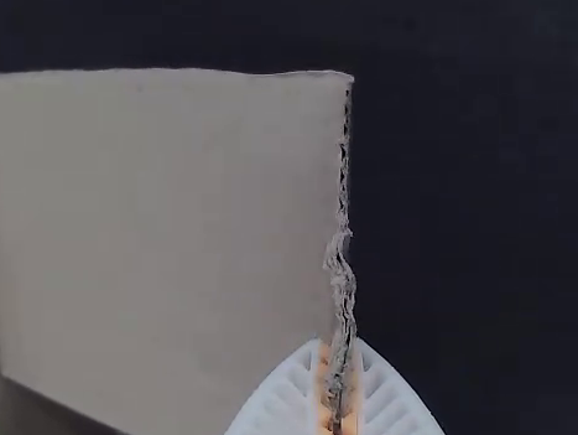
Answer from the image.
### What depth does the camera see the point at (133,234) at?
Approximately 0.208 m

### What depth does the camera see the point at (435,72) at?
Approximately 0.309 m

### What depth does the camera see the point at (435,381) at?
Approximately 0.277 m

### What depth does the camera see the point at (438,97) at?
Approximately 0.305 m

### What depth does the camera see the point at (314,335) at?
Approximately 0.182 m

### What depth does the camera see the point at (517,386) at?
Approximately 0.260 m

